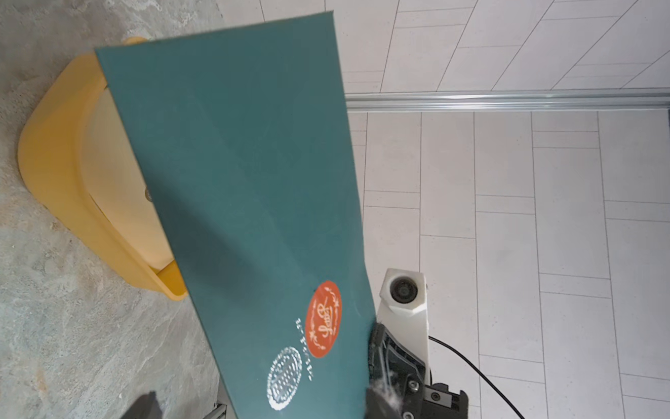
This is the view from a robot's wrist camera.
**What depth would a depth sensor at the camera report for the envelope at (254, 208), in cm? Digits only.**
10.7

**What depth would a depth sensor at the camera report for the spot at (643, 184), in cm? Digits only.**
86.5

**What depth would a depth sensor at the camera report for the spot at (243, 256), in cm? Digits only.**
10.1

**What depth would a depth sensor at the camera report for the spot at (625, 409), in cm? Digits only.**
76.7

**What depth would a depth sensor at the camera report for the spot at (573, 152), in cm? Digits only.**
87.7

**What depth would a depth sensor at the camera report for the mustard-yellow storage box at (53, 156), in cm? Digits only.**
19.3

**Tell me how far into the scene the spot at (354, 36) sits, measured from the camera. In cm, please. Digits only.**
70.1

